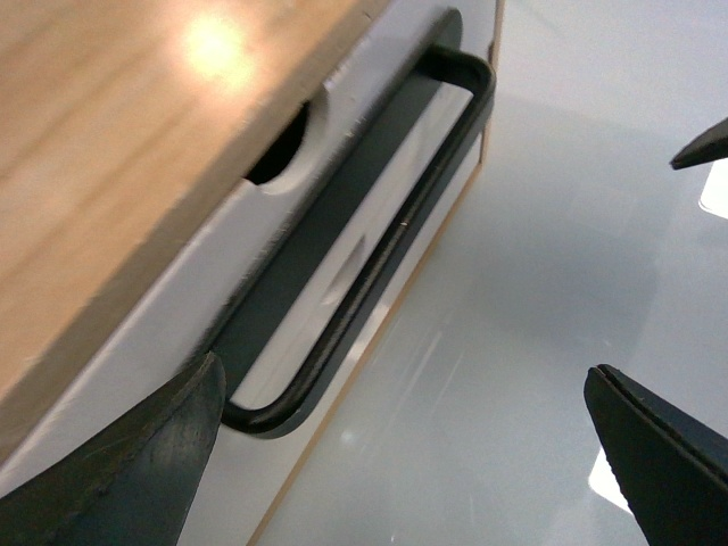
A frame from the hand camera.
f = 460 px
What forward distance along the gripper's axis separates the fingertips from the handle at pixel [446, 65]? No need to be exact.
12 cm
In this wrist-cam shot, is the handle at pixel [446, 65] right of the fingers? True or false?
true
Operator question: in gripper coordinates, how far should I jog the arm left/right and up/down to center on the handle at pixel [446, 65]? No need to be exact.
3 cm to the right and 5 cm up
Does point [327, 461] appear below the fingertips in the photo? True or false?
true
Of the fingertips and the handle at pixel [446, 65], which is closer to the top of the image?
the handle at pixel [446, 65]
